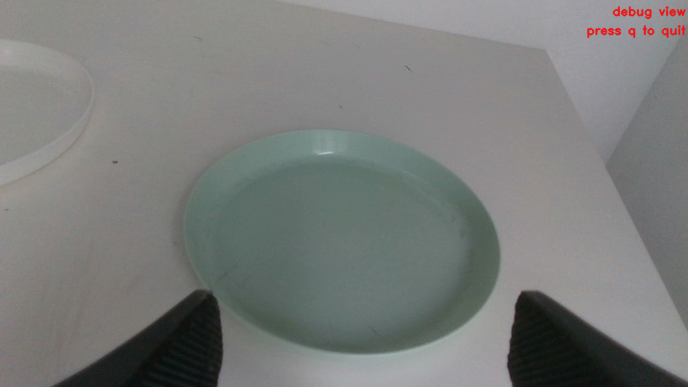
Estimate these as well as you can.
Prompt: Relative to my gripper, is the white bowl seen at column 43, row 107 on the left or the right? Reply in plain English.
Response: The answer is left.

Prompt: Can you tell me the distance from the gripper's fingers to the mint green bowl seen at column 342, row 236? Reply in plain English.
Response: That's about 19 cm.

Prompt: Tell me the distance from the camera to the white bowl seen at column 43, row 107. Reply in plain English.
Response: It's about 37 cm away.

